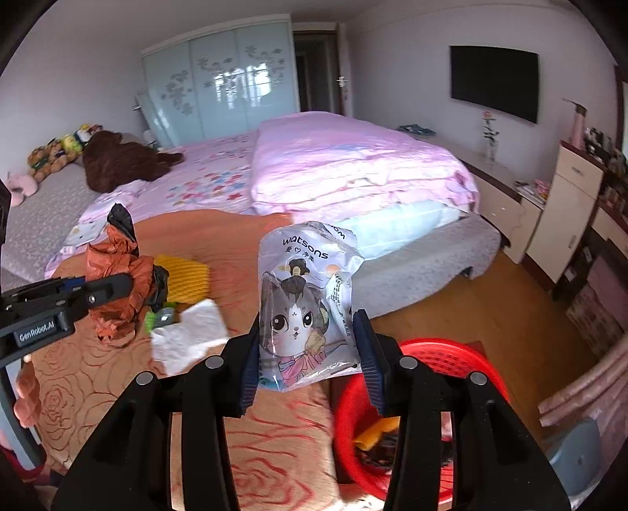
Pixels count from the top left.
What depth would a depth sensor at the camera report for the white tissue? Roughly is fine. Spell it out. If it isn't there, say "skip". twenty-two centimetres
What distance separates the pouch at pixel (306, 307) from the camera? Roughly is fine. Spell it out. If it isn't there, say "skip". ten centimetres
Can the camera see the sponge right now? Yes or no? yes
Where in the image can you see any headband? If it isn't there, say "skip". skip
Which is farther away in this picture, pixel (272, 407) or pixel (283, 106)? pixel (283, 106)
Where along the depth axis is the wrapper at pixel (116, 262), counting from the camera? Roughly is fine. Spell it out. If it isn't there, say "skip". fourteen centimetres
